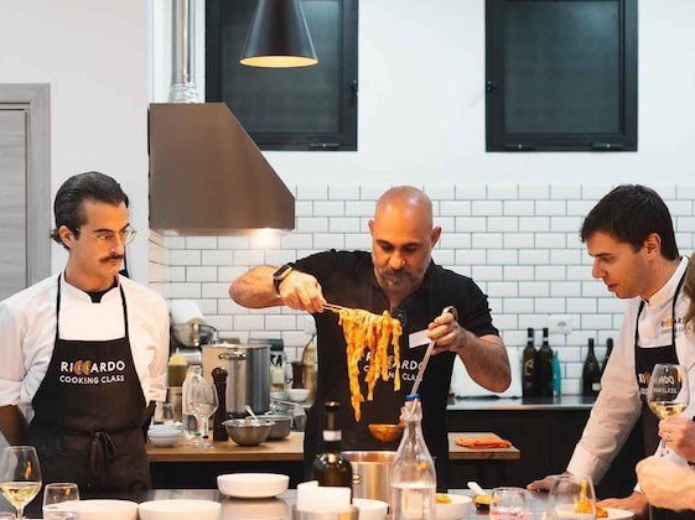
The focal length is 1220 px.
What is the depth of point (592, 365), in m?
7.359
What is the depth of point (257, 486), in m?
3.646
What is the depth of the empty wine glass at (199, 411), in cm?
533.6
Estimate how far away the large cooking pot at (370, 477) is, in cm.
311.9
